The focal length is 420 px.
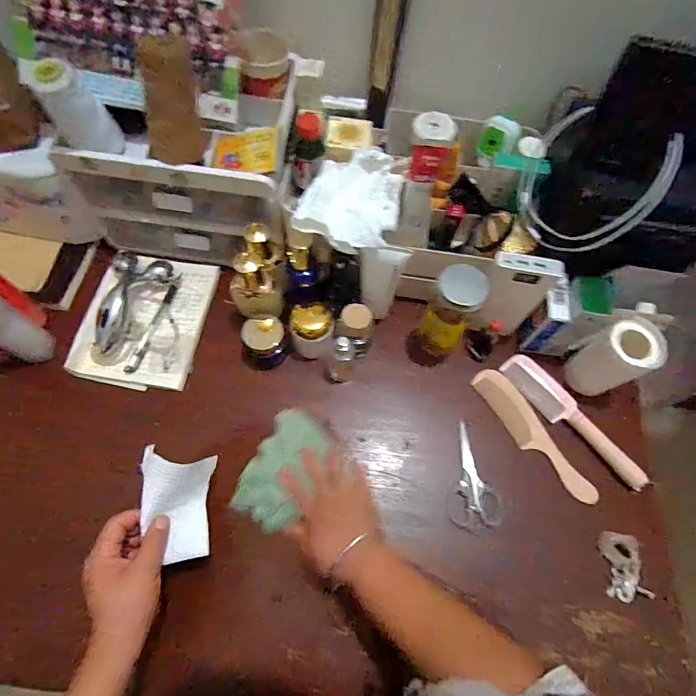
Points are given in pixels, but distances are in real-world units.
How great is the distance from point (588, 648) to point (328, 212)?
1.873 ft

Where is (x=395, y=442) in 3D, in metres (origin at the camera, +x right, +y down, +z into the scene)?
(0.063, 0.124, 0.546)

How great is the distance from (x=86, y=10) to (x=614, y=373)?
0.754 meters

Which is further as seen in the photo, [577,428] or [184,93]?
[577,428]

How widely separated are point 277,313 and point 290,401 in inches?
4.77

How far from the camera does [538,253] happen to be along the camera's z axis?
540mm

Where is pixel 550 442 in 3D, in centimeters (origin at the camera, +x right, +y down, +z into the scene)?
(27.0, 12.6, 55.7)

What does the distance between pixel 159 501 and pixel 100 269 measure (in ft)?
1.313

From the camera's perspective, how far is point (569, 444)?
0.559m

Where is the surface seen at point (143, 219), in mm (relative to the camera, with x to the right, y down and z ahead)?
(-298, -187, 616)

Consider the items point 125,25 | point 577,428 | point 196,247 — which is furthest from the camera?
point 196,247

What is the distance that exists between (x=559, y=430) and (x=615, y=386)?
0.303ft

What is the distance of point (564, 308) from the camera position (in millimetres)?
527

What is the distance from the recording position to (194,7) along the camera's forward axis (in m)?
0.456

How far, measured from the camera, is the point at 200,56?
470mm

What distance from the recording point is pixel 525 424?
56.4 cm

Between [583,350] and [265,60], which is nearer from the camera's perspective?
[265,60]

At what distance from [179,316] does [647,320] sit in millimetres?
614

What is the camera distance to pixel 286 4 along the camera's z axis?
49.5 cm

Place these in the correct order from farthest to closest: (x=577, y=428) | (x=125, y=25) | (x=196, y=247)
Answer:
(x=196, y=247) > (x=577, y=428) > (x=125, y=25)

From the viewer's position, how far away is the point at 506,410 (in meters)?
0.575

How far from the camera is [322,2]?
511 mm

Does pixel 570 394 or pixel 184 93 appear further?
pixel 570 394
